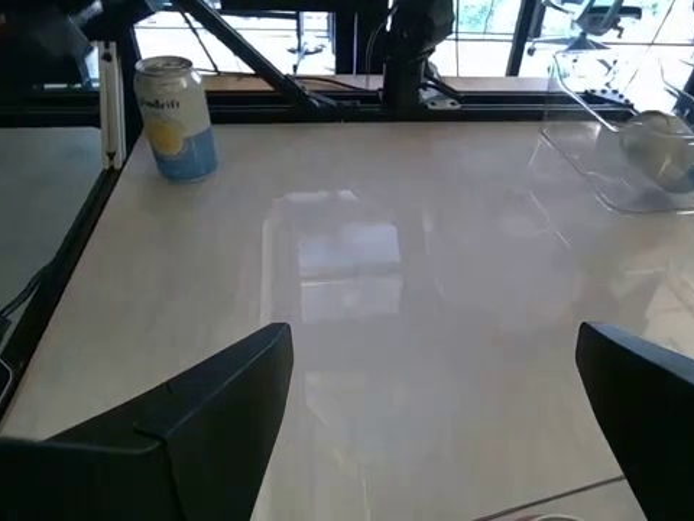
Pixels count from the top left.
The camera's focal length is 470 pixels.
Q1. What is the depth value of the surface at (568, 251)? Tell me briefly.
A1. The camera is separated from the surface at (568, 251) by 18.6 in.

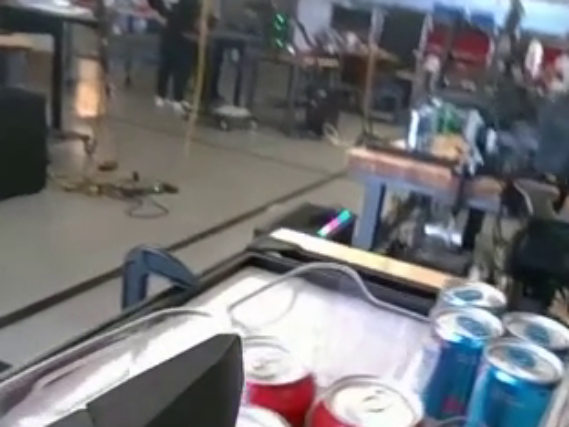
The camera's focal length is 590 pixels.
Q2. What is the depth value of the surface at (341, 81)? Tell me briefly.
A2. The camera is separated from the surface at (341, 81) by 198.9 in.

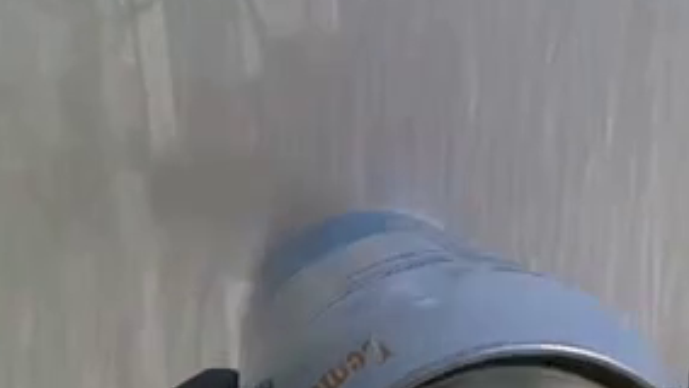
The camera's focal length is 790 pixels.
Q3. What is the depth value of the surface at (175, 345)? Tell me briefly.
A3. The camera is separated from the surface at (175, 345) by 8.2 in.

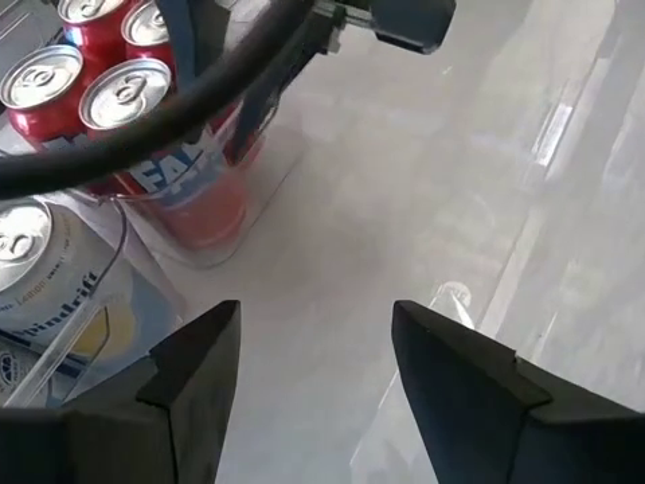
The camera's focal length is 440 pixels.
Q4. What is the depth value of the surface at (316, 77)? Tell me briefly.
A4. The camera is separated from the surface at (316, 77) by 16.0 in.

